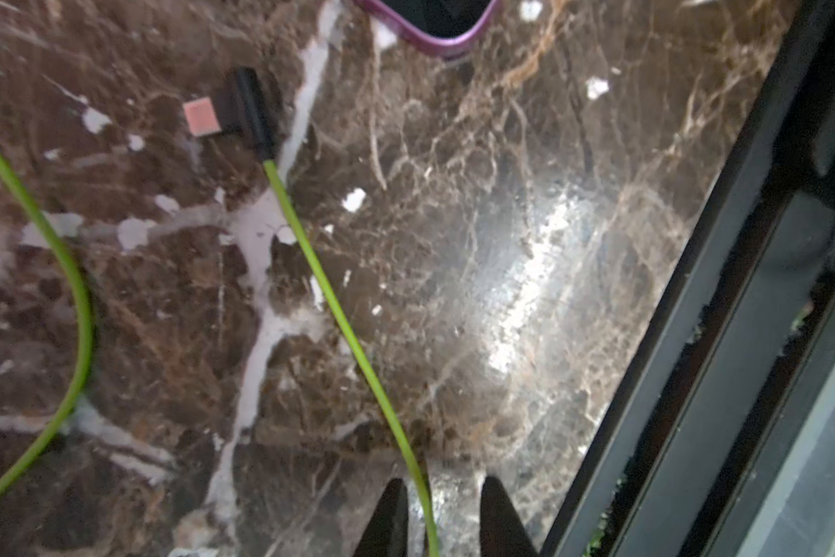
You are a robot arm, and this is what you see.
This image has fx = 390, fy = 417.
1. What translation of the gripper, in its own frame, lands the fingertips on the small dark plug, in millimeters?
53 mm to the left, 79 mm up, 43 mm forward.
